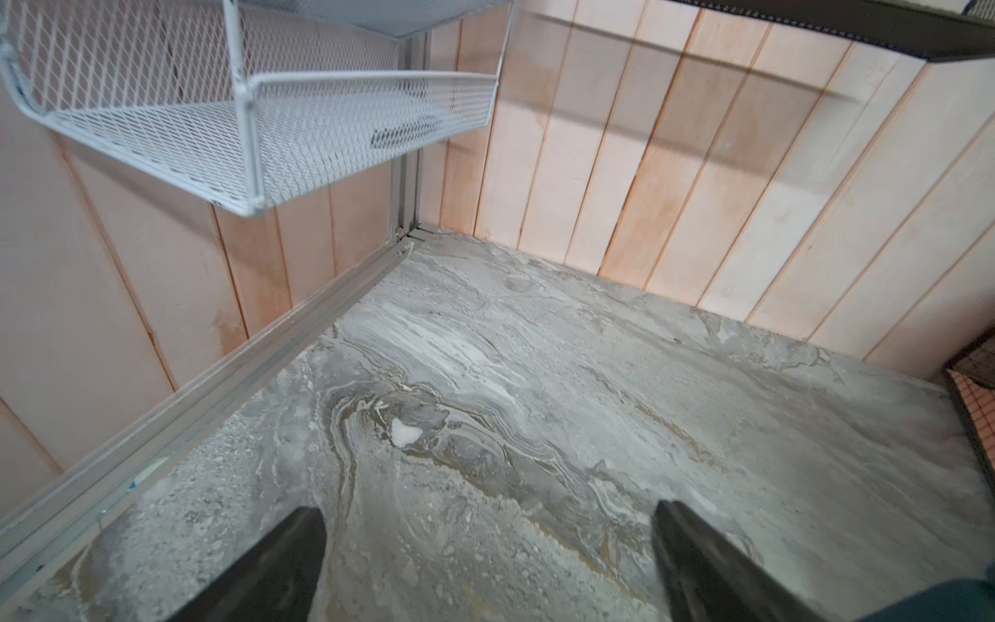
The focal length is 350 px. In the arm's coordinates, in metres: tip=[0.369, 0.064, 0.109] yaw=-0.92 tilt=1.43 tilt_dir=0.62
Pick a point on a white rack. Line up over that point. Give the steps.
White rack: at (269, 107)
Spot straight below the gripper: below the picture
Offset right in the picture ≈ -0.093 m
Offset up in the picture ≈ 0.097 m
Picture right, in the arm's axes = (cos(yaw), sin(yaw)) = (cos(-0.92), sin(-0.92)) = (0.606, -0.796)
Picture up, in the arm's axes = (-sin(yaw), cos(yaw)) = (0.796, 0.606)
Move = offset right * picture right + offset up * picture up = -0.093 * (0.606, -0.796) + 0.097 * (0.796, 0.606) = (0.021, 0.133) m
Goal = tip + move = (0.369, 0.064) + (0.021, 0.133) = (0.390, 0.197) m
Distance to move = sqrt(0.021^2 + 0.133^2) = 0.135 m
Lined up already (within 0.02 m)? 0.135 >= 0.02, so no
